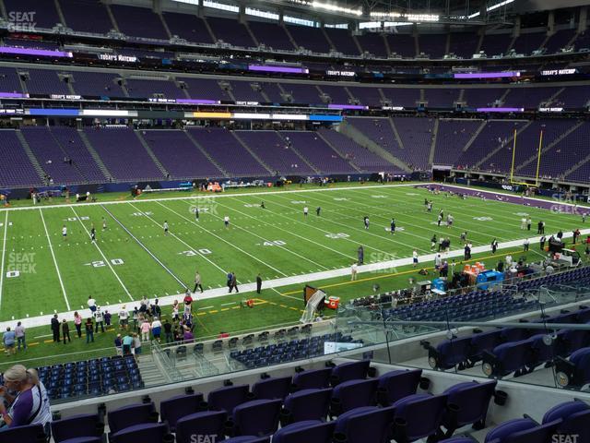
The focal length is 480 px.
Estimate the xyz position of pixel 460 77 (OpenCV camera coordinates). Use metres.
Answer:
(27.19, -23.56, 78.25)

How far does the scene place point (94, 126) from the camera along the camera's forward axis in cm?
5975

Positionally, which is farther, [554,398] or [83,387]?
[83,387]

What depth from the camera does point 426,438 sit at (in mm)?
5211

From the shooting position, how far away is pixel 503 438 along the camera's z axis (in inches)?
149

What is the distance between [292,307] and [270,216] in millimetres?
18553

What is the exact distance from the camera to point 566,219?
132 feet

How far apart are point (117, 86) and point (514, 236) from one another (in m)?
51.4

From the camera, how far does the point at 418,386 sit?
6.81 meters

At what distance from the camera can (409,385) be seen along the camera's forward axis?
632cm

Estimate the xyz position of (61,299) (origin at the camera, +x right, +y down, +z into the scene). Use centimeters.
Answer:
(-1064, 355, 2167)

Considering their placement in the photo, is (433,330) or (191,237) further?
(191,237)

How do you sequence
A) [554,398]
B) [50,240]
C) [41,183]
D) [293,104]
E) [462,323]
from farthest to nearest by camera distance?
[293,104] → [41,183] → [50,240] → [462,323] → [554,398]

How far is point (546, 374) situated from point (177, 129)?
63692 millimetres

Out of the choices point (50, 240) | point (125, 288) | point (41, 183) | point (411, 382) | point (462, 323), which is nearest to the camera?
point (411, 382)

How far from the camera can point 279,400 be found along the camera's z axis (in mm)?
5402

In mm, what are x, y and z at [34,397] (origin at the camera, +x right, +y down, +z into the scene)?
(-2771, 1869, 5066)

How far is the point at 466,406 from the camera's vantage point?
17.0ft

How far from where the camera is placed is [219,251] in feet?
96.4

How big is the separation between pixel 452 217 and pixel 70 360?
3129cm

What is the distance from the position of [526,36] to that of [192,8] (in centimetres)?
5321

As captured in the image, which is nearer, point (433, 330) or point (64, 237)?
point (433, 330)

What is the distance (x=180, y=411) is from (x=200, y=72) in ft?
235
